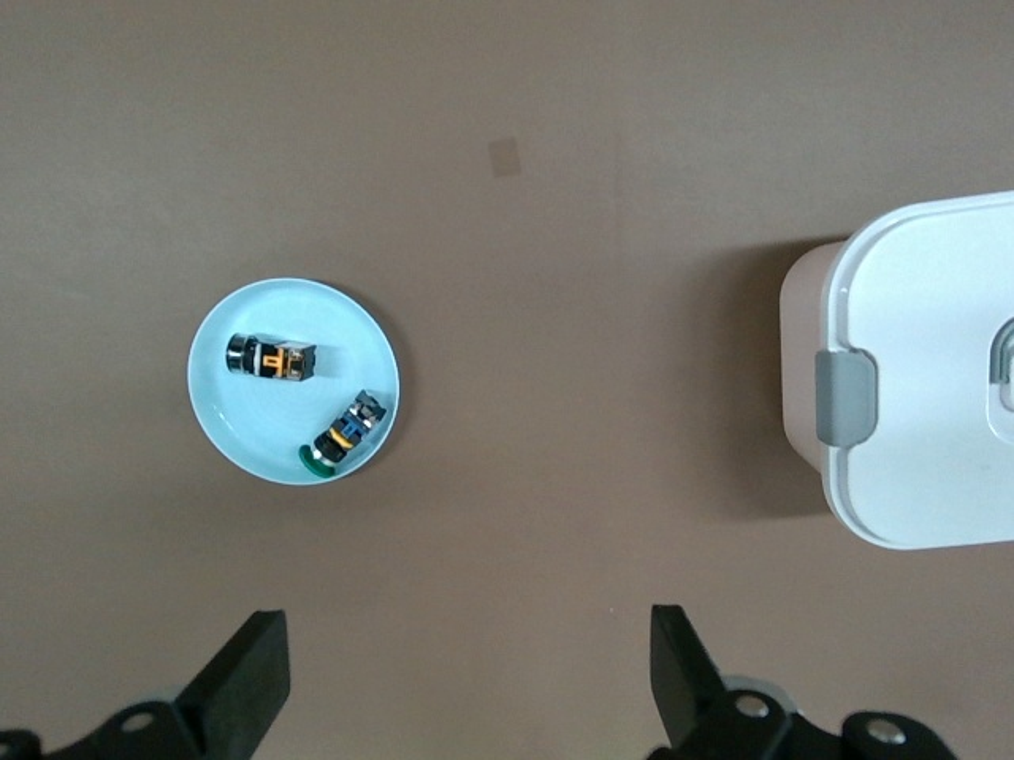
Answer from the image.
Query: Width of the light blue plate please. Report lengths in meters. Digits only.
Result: 0.189
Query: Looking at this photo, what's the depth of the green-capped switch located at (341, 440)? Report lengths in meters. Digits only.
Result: 0.528
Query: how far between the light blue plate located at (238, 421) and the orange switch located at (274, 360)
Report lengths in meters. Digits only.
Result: 0.088
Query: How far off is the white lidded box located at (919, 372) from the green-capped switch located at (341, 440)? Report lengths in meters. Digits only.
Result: 0.437
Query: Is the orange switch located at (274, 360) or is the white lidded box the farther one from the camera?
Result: orange switch
